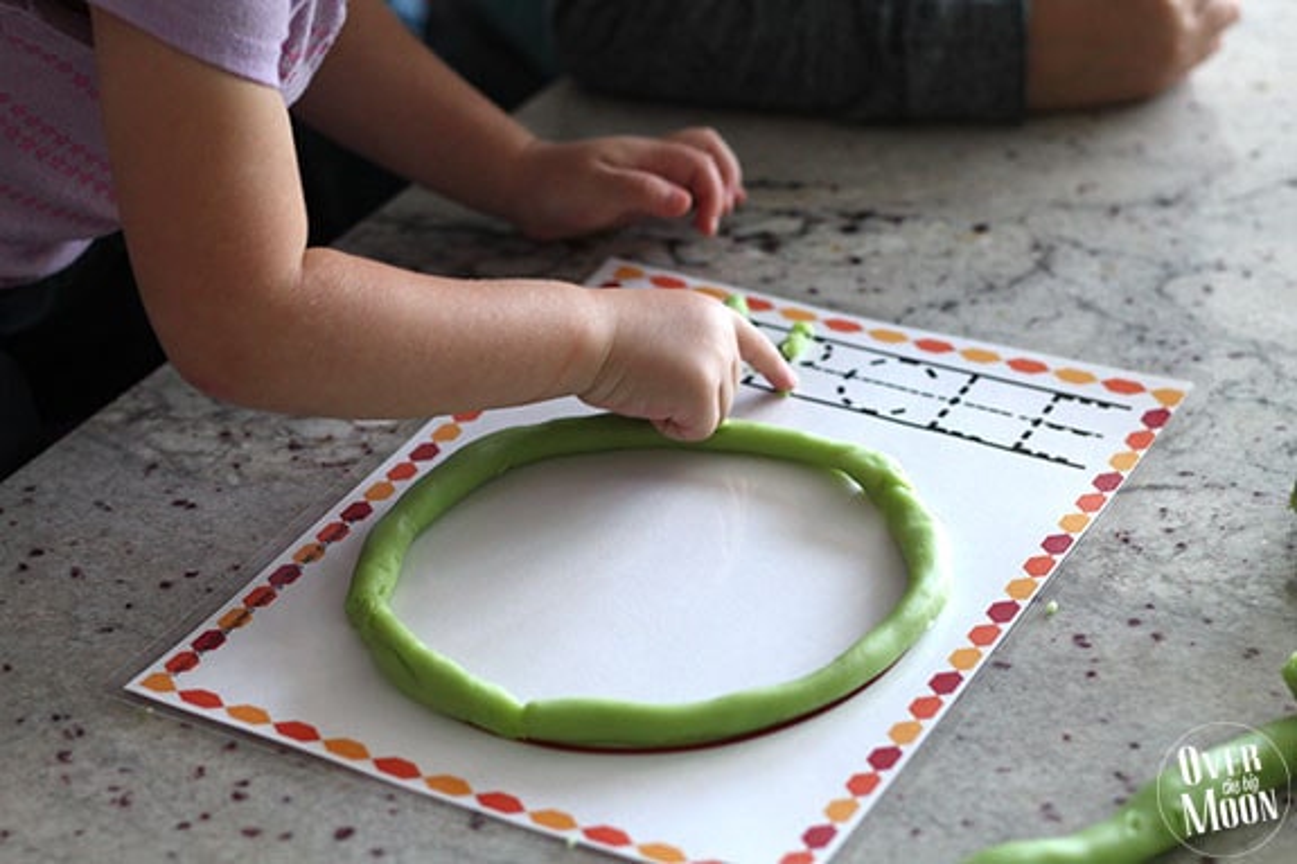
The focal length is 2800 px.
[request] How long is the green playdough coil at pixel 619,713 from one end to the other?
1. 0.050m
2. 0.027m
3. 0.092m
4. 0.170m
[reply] 4
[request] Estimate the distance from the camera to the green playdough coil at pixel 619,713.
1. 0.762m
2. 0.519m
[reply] 1
